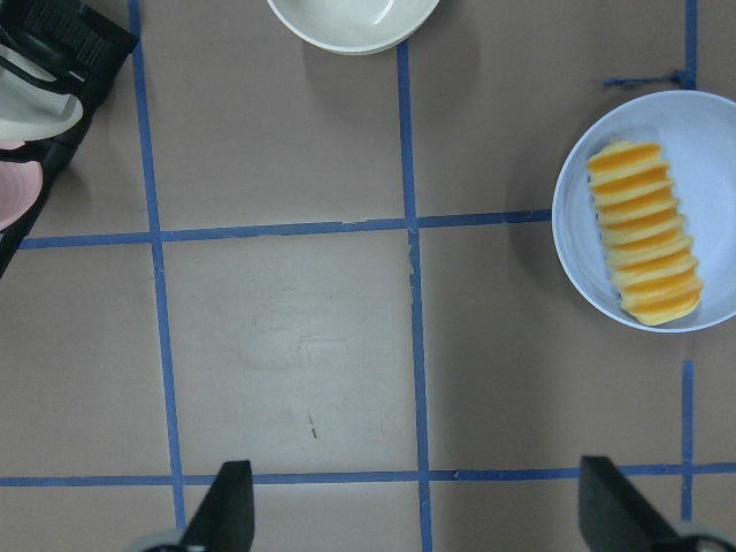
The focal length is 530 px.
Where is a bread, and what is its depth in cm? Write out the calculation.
Position in the image: (650, 259)
Endpoints: (625, 142), (665, 321)
Apparent span = sqrt((665 - 625)^2 + (321 - 142)^2) = 183 px
Real span: about 15.1 cm
Depth = focal length * real span / apparent span = 530 * 15.1 / 183 = 43.7 cm
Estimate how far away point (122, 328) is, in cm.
51.2
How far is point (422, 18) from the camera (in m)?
0.395
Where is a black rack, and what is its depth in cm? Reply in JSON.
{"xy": [60, 35], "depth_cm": 45.6}
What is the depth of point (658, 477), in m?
0.490
